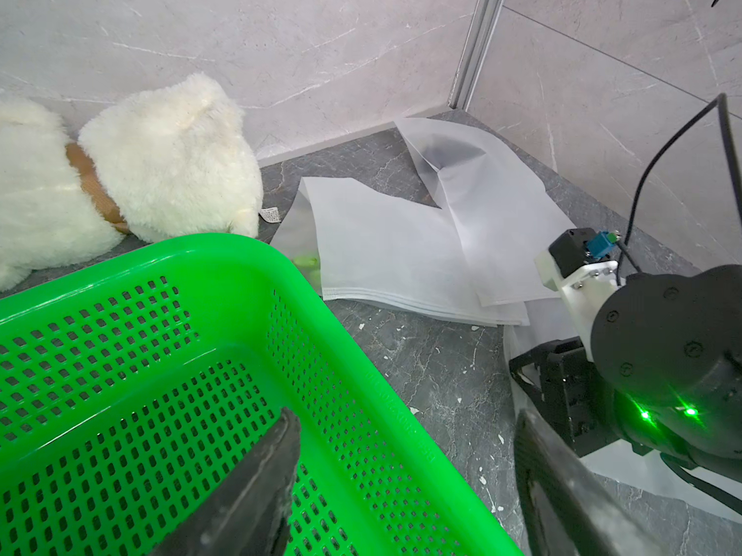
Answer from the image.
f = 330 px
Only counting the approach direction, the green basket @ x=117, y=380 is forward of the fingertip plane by 111mm.
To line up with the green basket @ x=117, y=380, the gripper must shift left.
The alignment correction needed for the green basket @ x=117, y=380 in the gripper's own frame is 210mm left and 101mm down.
